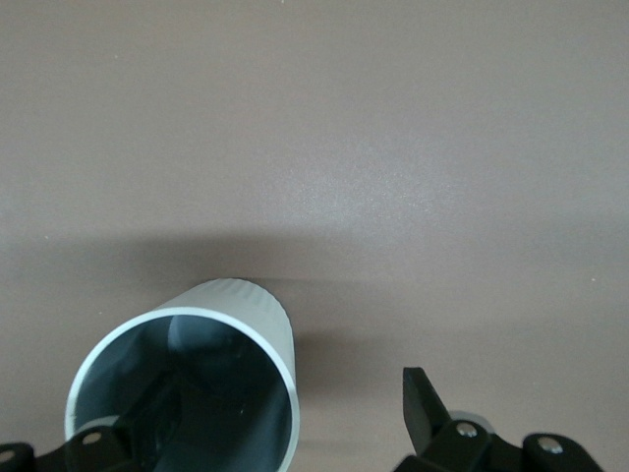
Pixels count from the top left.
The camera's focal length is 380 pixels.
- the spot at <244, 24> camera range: 22.0 centimetres.
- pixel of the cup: <247, 306>
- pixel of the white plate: Not in frame.
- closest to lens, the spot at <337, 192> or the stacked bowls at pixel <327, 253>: Not in frame.
